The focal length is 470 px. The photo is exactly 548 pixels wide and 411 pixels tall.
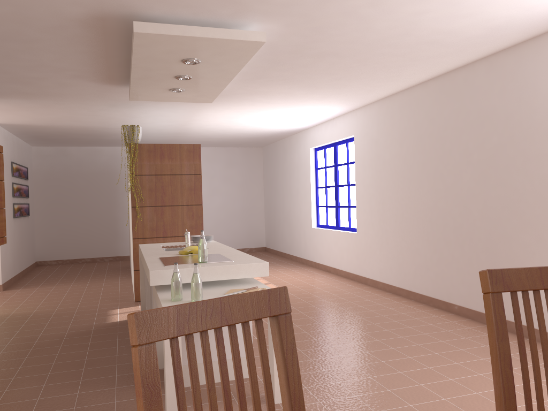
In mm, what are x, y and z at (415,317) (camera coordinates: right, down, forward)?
(1437, 1137, 4836)

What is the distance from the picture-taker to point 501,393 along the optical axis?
1090 millimetres

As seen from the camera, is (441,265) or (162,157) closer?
(441,265)

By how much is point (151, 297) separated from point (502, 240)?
3.16 metres

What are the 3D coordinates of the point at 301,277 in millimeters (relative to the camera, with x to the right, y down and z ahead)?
(426, 1133, 7473)

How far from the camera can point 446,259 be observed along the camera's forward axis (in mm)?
5035

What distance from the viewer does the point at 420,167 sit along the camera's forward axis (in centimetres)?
541

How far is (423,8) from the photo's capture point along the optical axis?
126 inches

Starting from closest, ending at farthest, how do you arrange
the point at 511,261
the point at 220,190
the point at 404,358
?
1. the point at 404,358
2. the point at 511,261
3. the point at 220,190

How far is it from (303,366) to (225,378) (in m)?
2.77

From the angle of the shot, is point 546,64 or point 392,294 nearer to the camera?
point 546,64

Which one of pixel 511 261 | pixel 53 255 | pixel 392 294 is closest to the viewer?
pixel 511 261

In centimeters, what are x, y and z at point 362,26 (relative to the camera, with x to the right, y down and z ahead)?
(65, -132, 350)

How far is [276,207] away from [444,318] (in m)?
6.08

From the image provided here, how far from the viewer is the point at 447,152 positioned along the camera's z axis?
4.96 metres

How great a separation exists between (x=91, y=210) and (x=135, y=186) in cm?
480

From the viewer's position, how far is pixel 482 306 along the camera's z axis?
4.55 meters

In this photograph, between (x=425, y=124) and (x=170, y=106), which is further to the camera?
(x=170, y=106)

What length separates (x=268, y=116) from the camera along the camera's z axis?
23.5ft

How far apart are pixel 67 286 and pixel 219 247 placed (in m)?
3.91

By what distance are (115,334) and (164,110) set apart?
317 cm

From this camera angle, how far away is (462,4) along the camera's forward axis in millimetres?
3142

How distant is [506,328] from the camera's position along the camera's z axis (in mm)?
1113
